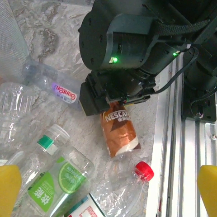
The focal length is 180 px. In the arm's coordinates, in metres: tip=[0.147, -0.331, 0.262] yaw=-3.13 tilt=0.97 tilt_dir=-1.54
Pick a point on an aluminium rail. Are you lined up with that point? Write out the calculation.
Aluminium rail: at (176, 158)
Where the gripper would land, going straight down: (112, 200)
Error right in the image ≈ 0.125 m
Error up in the image ≈ 0.074 m
Image right, in the arm's axes = (cos(yaw), sin(yaw)) = (cos(-3.13), sin(-3.13)) = (-1.000, -0.012)
Image up, in the arm's axes = (-sin(yaw), cos(yaw)) = (0.012, -1.000)
Move = error right × image right + error up × image up = 0.125 × (-1.000, -0.012) + 0.074 × (0.012, -1.000) = (-0.124, -0.075) m
Target = tip + move = (0.147, -0.331) + (-0.124, -0.075) = (0.023, -0.406) m
Distance to move = √((-0.124)² + (-0.075)²) = 0.145 m
Lined up (within 0.02 m)? 0.145 ≥ 0.02, so no
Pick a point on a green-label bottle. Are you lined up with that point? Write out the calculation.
Green-label bottle: at (49, 176)
Where the gripper would land, going straight down: (112, 200)
Error right in the image ≈ -0.096 m
Error up in the image ≈ 0.030 m
Image right, in the arm's axes = (cos(yaw), sin(yaw)) = (cos(-3.13), sin(-3.13)) = (-1.000, -0.012)
Image up, in the arm's axes = (-sin(yaw), cos(yaw)) = (0.012, -1.000)
Move = error right × image right + error up × image up = -0.096 × (-1.000, -0.012) + 0.030 × (0.012, -1.000) = (0.096, -0.029) m
Target = tip + move = (0.147, -0.331) + (0.096, -0.029) = (0.243, -0.360) m
Distance to move = √(0.096² + (-0.029)²) = 0.100 m
Lined up (within 0.02 m)? 0.100 ≥ 0.02, so no
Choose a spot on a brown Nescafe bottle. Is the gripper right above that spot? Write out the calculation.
Brown Nescafe bottle: at (118, 131)
Where the gripper would land, going straight down: (112, 200)
Error right in the image ≈ 0.013 m
Error up in the image ≈ 0.104 m
Image right, in the arm's axes = (cos(yaw), sin(yaw)) = (cos(-3.13), sin(-3.13)) = (-1.000, -0.012)
Image up, in the arm's axes = (-sin(yaw), cos(yaw)) = (0.012, -1.000)
Move = error right × image right + error up × image up = 0.013 × (-1.000, -0.012) + 0.104 × (0.012, -1.000) = (-0.012, -0.104) m
Target = tip + move = (0.147, -0.331) + (-0.012, -0.104) = (0.135, -0.435) m
Distance to move = √((-0.012)² + (-0.104)²) = 0.105 m
Lined up (within 0.02 m)? 0.105 ≥ 0.02, so no
